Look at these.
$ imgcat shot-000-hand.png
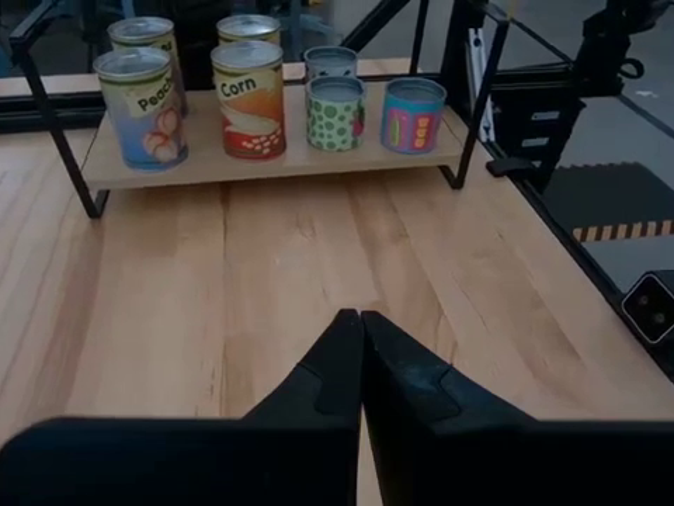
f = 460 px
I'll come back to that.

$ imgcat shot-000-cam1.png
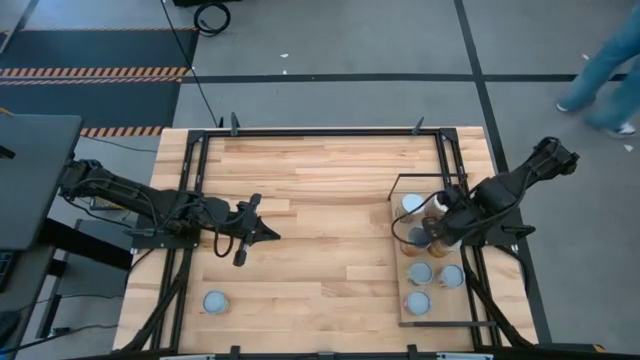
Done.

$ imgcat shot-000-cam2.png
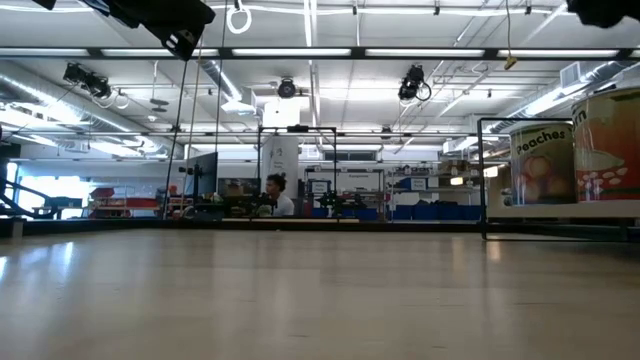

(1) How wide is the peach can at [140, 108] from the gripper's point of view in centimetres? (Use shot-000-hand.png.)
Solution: 6.7
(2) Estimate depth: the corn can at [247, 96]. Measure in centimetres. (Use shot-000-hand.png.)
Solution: 43.0
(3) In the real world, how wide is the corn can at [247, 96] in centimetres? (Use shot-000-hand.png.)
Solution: 6.3
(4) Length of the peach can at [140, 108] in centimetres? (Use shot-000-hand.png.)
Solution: 11.5
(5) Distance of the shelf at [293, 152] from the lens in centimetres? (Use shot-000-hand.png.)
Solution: 49.7
